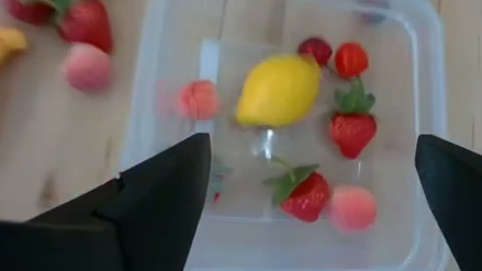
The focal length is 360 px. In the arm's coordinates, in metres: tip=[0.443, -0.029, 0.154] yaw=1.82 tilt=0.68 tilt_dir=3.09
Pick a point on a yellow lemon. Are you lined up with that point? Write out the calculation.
Yellow lemon: pixel (278, 91)
Spot straight below the gripper: (250, 174)
Gap right in the picture ≈ 0.010 m
Gap up in the picture ≈ 0.047 m
Picture right, in the arm's axes = (cos(yaw), sin(yaw)) = (cos(1.82), sin(1.82)) = (-0.247, 0.969)
Picture up, in the arm's axes = (-sin(yaw), cos(yaw)) = (-0.969, -0.247)
Move = gap right × picture right + gap up × picture up = 0.010 × (-0.247, 0.969) + 0.047 × (-0.969, -0.247) = (-0.048, -0.002) m
New position = tip + move = (0.443, -0.029) + (-0.048, -0.002) = (0.395, -0.031) m
Distance to move = √((-0.048)² + (-0.002)²) = 0.048 m
Lined up (within 0.02 m)? 0.048 ≥ 0.02, so no
